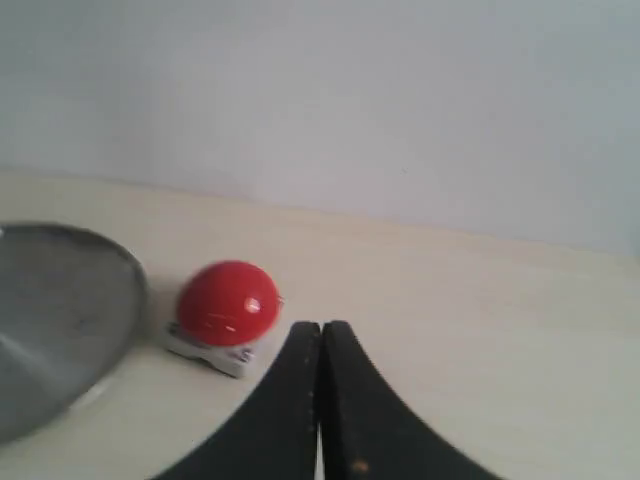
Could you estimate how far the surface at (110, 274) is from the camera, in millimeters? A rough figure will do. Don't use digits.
Four hundred ninety-four millimetres.
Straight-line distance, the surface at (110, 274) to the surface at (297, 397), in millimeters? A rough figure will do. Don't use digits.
Four hundred sixty millimetres.
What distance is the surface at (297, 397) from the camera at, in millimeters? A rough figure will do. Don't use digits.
Eighty-three millimetres.
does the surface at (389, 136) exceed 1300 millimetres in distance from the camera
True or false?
False.
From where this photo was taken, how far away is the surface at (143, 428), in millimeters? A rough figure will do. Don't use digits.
Three hundred eighty-four millimetres.
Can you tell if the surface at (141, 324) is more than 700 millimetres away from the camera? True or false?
False.
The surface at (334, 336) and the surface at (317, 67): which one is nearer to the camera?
The surface at (334, 336).
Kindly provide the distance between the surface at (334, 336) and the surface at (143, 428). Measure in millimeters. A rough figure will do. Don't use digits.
Three hundred thirty-nine millimetres.
